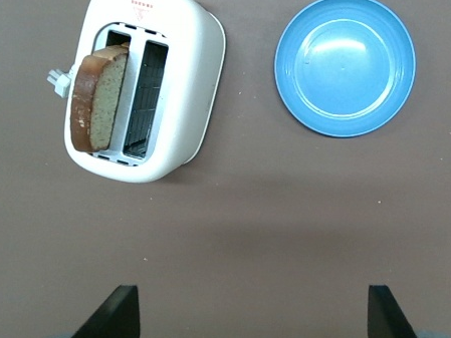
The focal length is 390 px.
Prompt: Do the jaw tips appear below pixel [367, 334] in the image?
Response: No.

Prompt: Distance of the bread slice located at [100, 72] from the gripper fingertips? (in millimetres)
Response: 286 mm.

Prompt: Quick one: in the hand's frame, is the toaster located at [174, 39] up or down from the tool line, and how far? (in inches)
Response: Up 6.1 in.

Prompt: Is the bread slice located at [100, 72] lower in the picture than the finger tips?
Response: No.

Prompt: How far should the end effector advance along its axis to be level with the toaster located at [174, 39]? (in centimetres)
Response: 26.2 cm.

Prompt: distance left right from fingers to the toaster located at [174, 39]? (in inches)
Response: Left 4.0 in.

